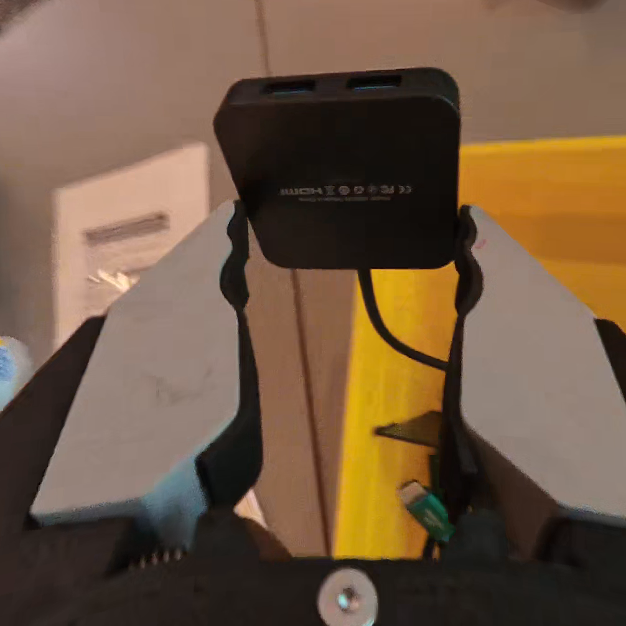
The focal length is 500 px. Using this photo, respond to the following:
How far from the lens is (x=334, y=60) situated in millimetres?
376

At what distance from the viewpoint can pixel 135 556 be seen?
6.8 centimetres

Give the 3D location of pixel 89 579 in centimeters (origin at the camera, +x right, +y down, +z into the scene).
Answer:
(-2.4, 2.8, 6.1)

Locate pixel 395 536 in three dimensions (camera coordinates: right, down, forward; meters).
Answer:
(0.048, 0.122, 0.296)

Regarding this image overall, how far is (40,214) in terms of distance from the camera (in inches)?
22.74

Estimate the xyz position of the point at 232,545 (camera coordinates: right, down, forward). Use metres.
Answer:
(-0.009, 0.026, 0.062)

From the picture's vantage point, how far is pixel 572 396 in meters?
0.08

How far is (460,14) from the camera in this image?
321mm

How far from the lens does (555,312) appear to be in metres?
0.09

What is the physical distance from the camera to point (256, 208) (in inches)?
5.30

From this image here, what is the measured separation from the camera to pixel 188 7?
460mm

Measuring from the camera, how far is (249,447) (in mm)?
81
